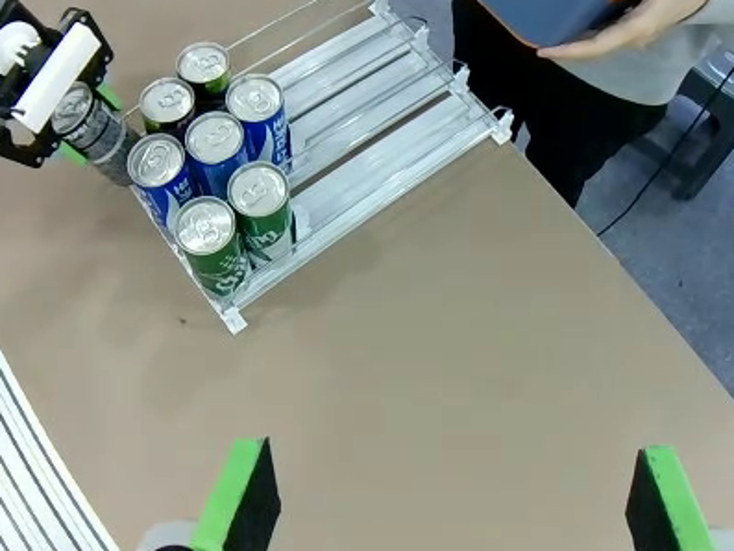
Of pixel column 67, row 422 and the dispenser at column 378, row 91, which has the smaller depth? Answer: Pixel column 67, row 422
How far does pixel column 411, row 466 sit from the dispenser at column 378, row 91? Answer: 0.415 m
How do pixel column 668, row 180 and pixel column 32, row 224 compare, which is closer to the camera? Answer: Pixel column 32, row 224
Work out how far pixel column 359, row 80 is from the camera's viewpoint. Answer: 0.749 m
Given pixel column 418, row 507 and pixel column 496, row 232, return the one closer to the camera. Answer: Pixel column 418, row 507
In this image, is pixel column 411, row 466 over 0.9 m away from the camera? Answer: No
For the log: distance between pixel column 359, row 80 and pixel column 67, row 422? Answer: 0.491 m
